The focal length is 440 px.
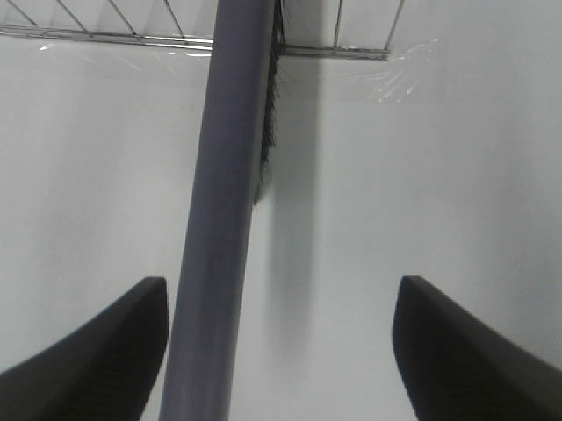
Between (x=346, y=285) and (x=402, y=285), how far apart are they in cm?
19.5

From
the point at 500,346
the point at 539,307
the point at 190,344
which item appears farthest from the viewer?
the point at 539,307

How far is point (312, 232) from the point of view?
1.015 ft

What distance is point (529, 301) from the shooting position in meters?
0.301

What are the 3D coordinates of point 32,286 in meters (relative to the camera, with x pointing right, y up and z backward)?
(-0.174, -0.064, -0.311)

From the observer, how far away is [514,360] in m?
0.079

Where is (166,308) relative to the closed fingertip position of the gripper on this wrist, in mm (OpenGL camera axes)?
(-31, 1, 3)

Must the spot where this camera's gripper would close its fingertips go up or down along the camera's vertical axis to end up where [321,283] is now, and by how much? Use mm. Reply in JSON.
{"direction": "down", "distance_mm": 30}

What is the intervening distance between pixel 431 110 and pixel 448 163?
39mm

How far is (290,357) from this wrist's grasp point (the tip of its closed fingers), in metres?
0.199

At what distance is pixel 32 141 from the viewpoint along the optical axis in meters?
0.321

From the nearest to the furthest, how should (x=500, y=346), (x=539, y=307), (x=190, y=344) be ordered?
(x=500, y=346) → (x=190, y=344) → (x=539, y=307)

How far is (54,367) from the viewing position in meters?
0.074

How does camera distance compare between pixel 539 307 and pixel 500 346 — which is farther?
pixel 539 307

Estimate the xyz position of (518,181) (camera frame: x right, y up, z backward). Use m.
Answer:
(0.165, 0.010, -0.308)

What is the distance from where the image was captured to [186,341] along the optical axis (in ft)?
0.594

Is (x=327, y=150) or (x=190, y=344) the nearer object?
(x=190, y=344)

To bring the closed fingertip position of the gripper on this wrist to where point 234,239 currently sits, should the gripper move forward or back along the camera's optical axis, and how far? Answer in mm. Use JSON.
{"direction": "forward", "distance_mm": 75}

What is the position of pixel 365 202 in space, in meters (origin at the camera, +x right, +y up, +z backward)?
(0.060, -0.005, -0.310)

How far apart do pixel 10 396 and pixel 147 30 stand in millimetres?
309

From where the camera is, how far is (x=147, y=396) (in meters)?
0.105

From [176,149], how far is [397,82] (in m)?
0.167

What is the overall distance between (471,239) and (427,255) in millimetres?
32

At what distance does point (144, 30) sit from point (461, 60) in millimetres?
232

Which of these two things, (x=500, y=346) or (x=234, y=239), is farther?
(x=234, y=239)

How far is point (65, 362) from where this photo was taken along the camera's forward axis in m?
0.075

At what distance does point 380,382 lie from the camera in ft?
0.981
